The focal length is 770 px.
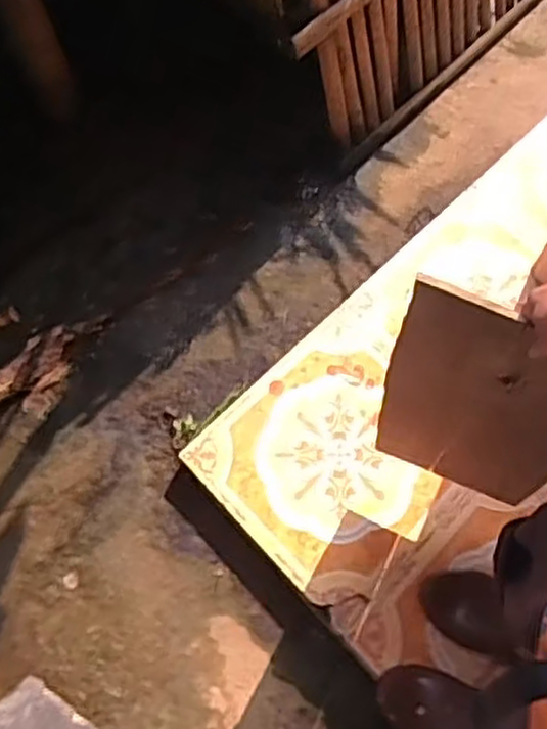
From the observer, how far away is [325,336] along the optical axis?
1460 mm

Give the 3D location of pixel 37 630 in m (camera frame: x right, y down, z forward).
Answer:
(-0.383, 0.424, 1.386)

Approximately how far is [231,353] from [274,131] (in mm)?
489

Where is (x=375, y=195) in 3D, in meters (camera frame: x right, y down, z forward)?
(0.225, -0.374, 1.631)

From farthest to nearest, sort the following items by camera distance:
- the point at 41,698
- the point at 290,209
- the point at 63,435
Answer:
the point at 290,209 → the point at 63,435 → the point at 41,698

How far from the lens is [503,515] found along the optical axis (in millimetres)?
1318

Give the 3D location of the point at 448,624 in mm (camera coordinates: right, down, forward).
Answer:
(284, 404, 1285)

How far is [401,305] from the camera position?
1.481 metres

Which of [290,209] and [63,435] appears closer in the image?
[63,435]

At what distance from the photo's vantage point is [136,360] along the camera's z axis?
5.043 feet

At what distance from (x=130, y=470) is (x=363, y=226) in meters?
0.677

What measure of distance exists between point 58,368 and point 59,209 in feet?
1.743

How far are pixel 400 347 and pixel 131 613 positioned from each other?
0.757 metres

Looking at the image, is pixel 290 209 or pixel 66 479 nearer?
pixel 66 479

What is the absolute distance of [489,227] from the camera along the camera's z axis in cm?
151.7

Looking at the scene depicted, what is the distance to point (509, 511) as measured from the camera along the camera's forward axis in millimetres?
1317

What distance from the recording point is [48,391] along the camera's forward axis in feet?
4.938

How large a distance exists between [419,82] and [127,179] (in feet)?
2.268

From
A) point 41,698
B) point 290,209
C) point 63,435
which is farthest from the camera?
point 290,209

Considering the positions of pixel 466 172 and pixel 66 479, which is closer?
pixel 66 479

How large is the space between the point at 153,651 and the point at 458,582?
1.676 feet

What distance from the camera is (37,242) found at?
61.26 inches

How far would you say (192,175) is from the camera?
5.256 feet
